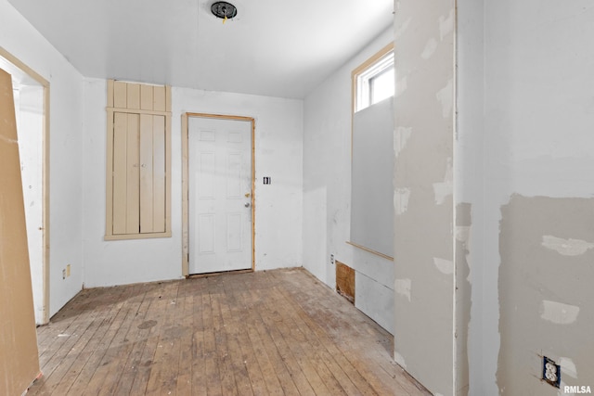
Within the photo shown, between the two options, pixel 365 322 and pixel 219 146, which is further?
pixel 219 146

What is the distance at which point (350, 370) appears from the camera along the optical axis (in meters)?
2.00

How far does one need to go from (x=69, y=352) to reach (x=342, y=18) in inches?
128

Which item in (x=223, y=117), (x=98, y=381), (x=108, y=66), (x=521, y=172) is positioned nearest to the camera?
(x=521, y=172)

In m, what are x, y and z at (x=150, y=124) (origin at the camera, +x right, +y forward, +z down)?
(-1.84, 3.81, -0.92)

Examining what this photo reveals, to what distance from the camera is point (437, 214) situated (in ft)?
5.62

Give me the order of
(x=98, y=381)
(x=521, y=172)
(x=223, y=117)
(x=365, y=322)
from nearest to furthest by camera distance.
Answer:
(x=521, y=172), (x=98, y=381), (x=365, y=322), (x=223, y=117)

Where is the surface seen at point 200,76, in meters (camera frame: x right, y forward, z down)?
(-1.14, 3.60, -1.44)

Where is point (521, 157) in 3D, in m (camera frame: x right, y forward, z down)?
(1.09, 1.47, -0.20)

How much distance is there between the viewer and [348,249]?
10.7ft

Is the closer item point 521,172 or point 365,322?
point 521,172

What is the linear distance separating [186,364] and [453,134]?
220cm

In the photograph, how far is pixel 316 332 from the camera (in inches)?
99.1

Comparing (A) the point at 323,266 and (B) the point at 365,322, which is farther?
(A) the point at 323,266

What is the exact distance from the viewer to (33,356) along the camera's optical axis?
1.90m

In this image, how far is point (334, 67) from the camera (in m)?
3.36

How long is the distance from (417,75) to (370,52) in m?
1.15

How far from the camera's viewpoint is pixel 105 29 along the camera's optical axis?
255cm

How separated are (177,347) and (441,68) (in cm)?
257

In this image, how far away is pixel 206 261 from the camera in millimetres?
4121

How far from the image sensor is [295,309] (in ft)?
9.85

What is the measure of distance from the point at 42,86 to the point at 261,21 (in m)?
1.97

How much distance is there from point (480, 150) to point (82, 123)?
4.03 meters
